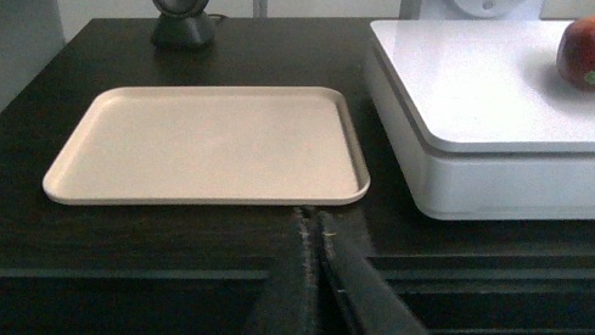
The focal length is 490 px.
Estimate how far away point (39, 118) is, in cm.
57.1
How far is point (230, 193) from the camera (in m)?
0.45
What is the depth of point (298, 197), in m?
0.43
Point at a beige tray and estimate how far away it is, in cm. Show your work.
Pixel: (147, 145)
Opposite edges: (65, 145), (358, 145)
Size in the image = 358 - 65 = 293 px
Actual size ~ 29.9 cm
Depth = focal length * actual size / size in the image = 490 * 29.9 / 293 = 50.0 cm
